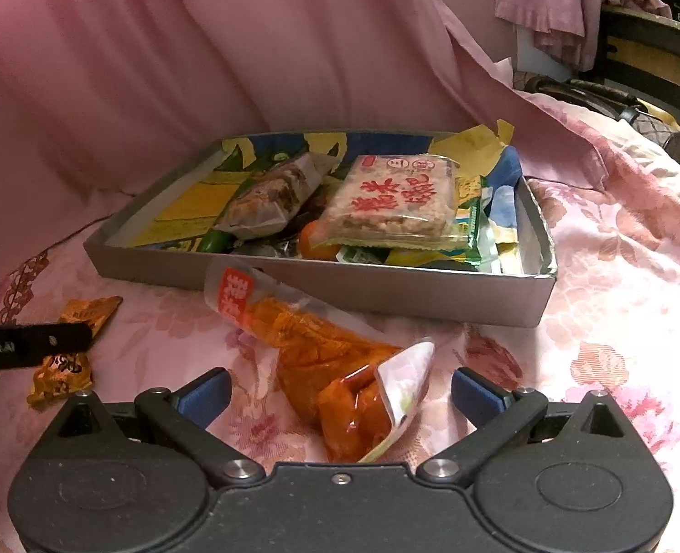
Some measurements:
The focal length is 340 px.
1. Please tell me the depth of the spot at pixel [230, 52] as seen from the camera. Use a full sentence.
The spot at pixel [230, 52] has a depth from the camera of 31.4 centimeters.
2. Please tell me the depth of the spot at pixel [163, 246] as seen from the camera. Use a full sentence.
The spot at pixel [163, 246] has a depth from the camera of 28.2 centimeters.
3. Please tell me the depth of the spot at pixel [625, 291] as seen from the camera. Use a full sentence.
The spot at pixel [625, 291] has a depth from the camera of 18.3 centimeters.
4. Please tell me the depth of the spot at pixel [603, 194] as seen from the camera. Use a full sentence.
The spot at pixel [603, 194] has a depth from the camera of 24.3 centimeters.
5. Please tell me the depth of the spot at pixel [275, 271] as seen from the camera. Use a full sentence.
The spot at pixel [275, 271] has a depth from the camera of 18.6 centimeters.
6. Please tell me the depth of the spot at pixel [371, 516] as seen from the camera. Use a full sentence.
The spot at pixel [371, 516] has a depth from the camera of 4.5 centimeters.
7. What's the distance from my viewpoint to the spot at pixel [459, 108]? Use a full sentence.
The spot at pixel [459, 108] is at a depth of 34.8 centimeters.
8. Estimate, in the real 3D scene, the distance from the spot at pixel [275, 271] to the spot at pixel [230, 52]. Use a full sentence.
Going straight from the spot at pixel [275, 271] to the spot at pixel [230, 52] covers 29.8 centimeters.
